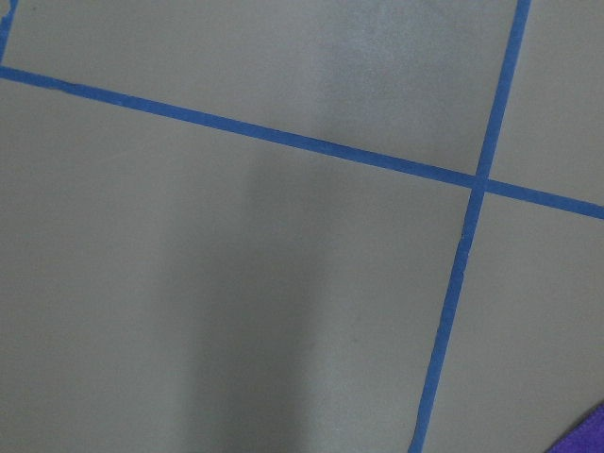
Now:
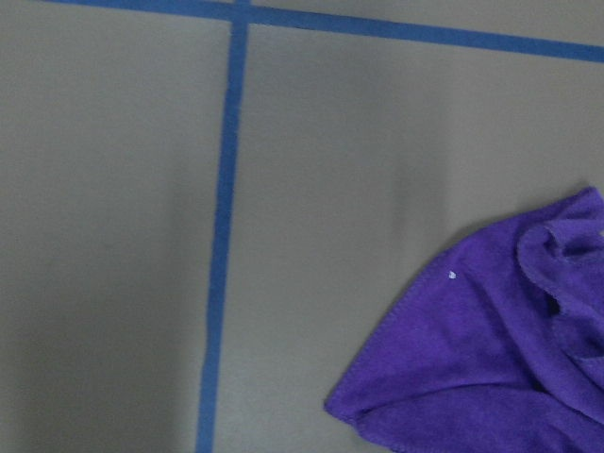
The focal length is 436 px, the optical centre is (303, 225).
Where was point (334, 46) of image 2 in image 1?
[550, 218]
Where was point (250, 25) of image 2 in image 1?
[486, 193]
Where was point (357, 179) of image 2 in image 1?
[552, 323]
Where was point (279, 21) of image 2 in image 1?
[510, 193]
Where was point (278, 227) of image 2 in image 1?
[484, 350]
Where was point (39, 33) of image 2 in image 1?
[334, 180]
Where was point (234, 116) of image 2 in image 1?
[463, 260]
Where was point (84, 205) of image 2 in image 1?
[343, 307]
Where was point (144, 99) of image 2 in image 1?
[399, 237]
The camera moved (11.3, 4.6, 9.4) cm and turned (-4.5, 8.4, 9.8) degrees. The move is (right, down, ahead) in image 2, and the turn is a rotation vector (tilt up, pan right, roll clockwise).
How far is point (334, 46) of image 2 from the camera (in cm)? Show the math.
Match in image 1: (550, 218)
Lens distortion: small
Corrected for the turn = (550, 218) rotated by (4.5, -8.4, -9.8) degrees = (466, 151)
Shift in x = 466 − 334 = 132 px
Pixels from centre = 466 − 303 = 163 px
Depth = (focal length × move right − pixels from centre × move ahead) / shift = (436 × 11.3 − 163 × 9.4) / 132 = (4926.8 − 1532.2) / 132 = 3394.6 / 132 = 25.7 cm
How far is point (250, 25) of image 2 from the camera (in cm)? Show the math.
Match in image 1: (486, 193)
Lens distortion: small
Corrected for the turn = (486, 193) rotated by (4.5, -8.4, -9.8) degrees = (406, 136)
Shift in x = 406 − 250 = 156 px
Pixels from centre = 406 − 303 = 103 px
Depth = (focal length × move right − pixels from centre × move ahead) / shift = (436 × 11.3 − 103 × 9.4) / 156 = (4926.8 − 968.2) / 156 = 3958.6 / 156 = 25.4 cm
